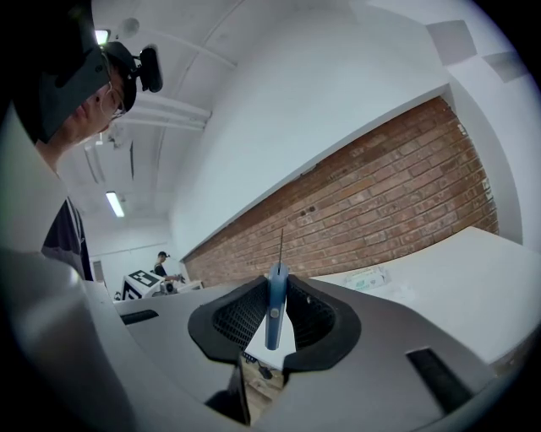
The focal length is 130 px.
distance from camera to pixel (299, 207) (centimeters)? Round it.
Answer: 83
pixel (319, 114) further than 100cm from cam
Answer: Nope
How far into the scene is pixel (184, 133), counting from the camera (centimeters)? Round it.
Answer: 156
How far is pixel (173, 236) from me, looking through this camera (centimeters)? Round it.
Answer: 309
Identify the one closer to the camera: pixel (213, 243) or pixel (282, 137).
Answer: pixel (282, 137)
